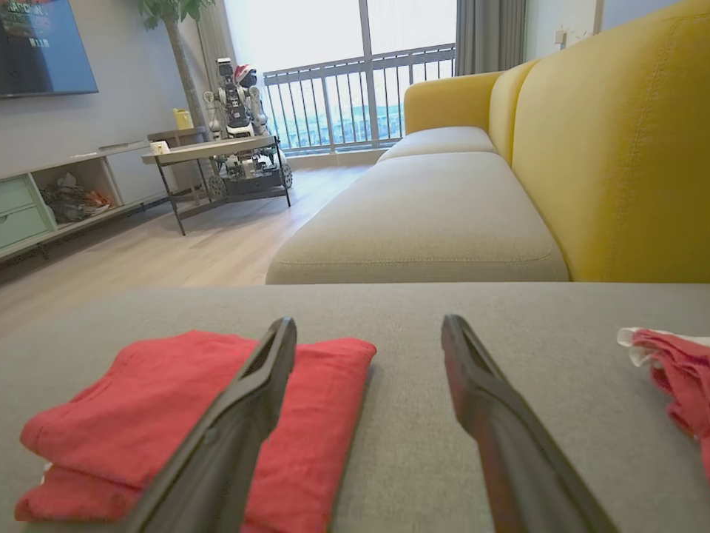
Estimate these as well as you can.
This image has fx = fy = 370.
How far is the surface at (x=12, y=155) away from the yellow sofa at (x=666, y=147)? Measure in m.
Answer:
2.941 metres.
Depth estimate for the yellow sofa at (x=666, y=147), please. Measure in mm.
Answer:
464 millimetres.
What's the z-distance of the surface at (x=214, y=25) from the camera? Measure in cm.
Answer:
362.8 centimetres.
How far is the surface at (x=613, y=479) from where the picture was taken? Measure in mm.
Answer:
196 millimetres.
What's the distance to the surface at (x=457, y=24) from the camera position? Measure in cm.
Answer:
324.2 centimetres.
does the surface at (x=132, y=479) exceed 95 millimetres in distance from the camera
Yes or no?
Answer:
Yes.
